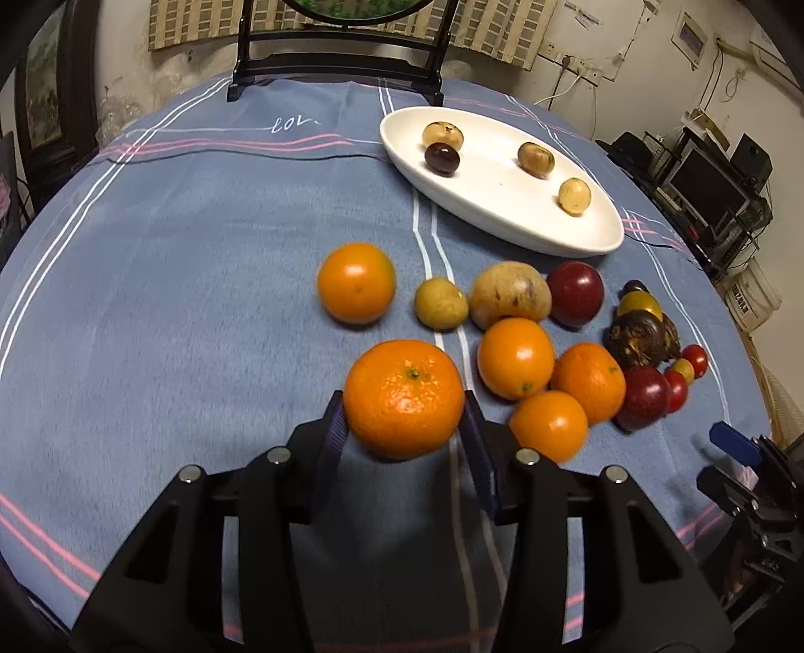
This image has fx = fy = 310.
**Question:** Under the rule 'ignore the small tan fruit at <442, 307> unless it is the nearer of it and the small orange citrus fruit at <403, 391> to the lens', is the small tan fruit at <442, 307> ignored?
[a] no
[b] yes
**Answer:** [b]

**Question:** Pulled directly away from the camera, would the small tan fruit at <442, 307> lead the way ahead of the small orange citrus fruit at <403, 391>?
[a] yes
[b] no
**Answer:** [a]

